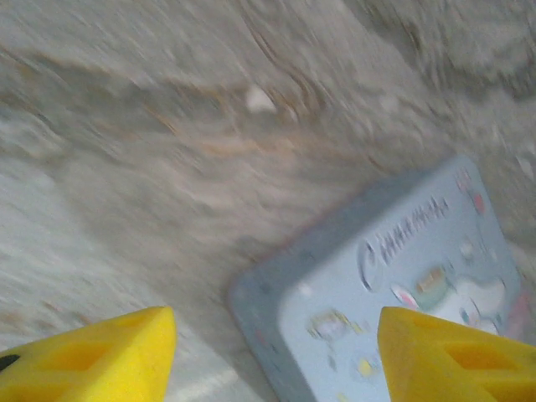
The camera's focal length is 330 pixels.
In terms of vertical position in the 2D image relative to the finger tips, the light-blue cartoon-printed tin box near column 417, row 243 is further up.
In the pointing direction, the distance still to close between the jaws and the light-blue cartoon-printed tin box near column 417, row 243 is 8.5 centimeters.
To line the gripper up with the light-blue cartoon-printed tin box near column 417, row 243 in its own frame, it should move 7.8 centimeters right and 2.7 centimeters down.
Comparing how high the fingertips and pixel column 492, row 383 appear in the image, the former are higher.
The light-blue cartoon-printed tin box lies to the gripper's right.
